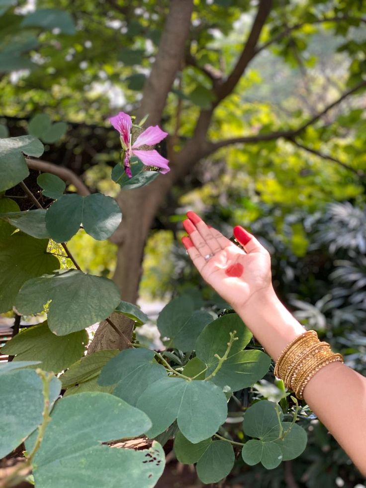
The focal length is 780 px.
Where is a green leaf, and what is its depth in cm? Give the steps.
Pixel: (69, 299)
Edge pixels: (16, 299), (119, 299)
Apparent size = 119 − 16 = 103 px
Physical size ≈ 11.3 cm
Depth = focal length × physical size ÷ apparent size = 780 × 11.3 ÷ 103 = 85.6 cm
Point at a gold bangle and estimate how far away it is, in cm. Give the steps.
Pixel: (290, 346)
Edge pixels: (274, 373), (308, 330)
Apparent size = √((308 − 274)² + (373 − 330)²) = 55 px
Physical size ≈ 6.7 cm
Depth = focal length × physical size ÷ apparent size = 780 × 6.7 ÷ 55 = 95.0 cm
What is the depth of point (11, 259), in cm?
93.8
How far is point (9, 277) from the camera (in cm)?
93.6
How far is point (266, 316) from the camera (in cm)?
94.2
